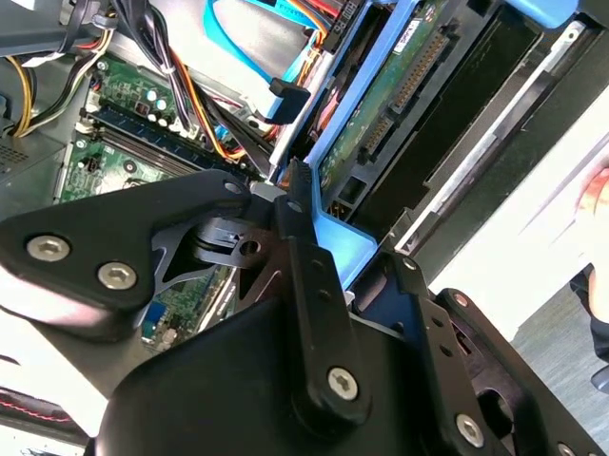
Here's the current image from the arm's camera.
In this picture, how far from the camera is the surface at [523, 206]?
It's about 37.4 cm away.
Which of the two, the surface at [366, 249] or the surface at [324, 310], is further from the camera?
The surface at [366, 249] is more distant.
What's the depth to the surface at [520, 422]?
It's about 8.6 cm away.
So how far is the surface at [523, 206] from the surface at [584, 241]?
About 7.6 cm apart.
ok so the surface at [584, 241] and the surface at [445, 55], which one is further away from the camera in this shot
The surface at [584, 241], by depth.
What's the distance from my viewpoint to the surface at [158, 323]?
It's 41.5 cm away.
In the actual world, the surface at [158, 323] is how far from the surface at [520, 422]?
It's about 39.6 cm.
